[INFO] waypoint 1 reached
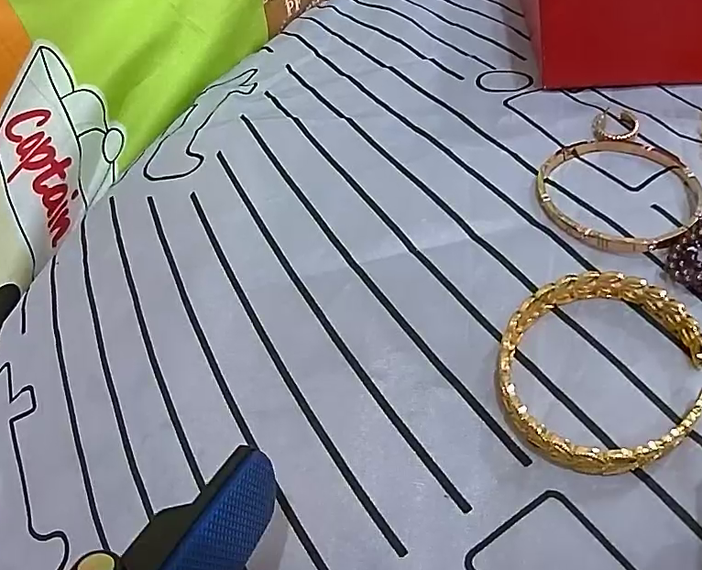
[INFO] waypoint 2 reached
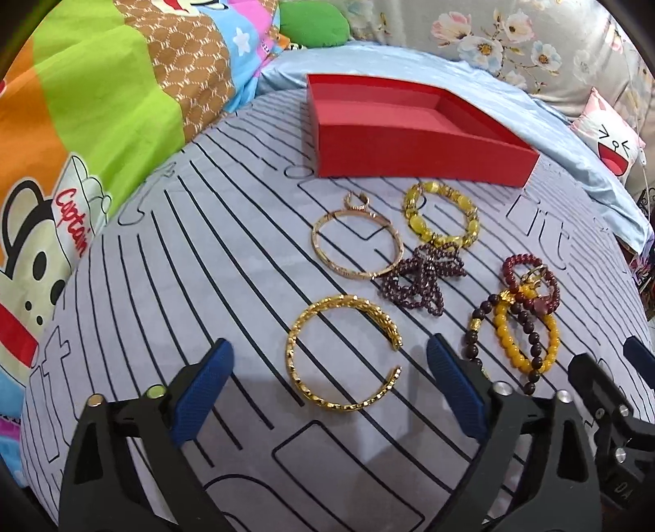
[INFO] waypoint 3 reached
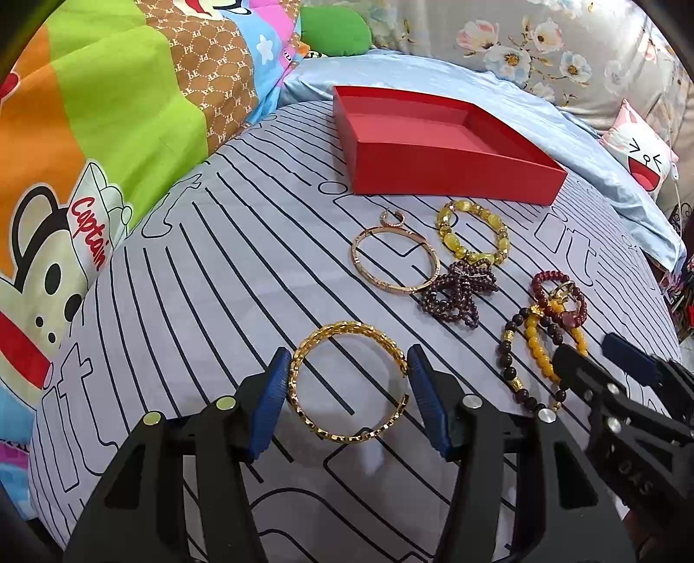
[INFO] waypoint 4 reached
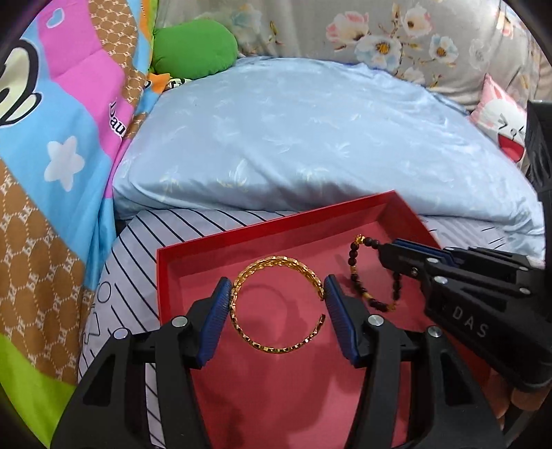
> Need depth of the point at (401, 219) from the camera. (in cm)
19.9
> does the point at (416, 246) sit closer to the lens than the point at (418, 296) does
Yes
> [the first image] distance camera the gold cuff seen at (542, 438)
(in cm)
12.4
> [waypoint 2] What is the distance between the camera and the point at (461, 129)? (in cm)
30.5
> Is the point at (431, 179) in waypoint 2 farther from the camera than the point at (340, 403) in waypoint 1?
Yes
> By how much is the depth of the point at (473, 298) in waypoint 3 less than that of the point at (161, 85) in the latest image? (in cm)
26.7
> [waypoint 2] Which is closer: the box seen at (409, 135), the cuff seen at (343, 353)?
cuff
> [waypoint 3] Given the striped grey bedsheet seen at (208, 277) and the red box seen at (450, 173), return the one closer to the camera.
striped grey bedsheet
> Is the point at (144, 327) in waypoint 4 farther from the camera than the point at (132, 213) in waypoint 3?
No
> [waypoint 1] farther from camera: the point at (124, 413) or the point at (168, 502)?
point at (124, 413)
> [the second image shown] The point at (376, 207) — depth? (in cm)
18.1
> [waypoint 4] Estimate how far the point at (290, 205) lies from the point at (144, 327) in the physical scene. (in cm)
19.8
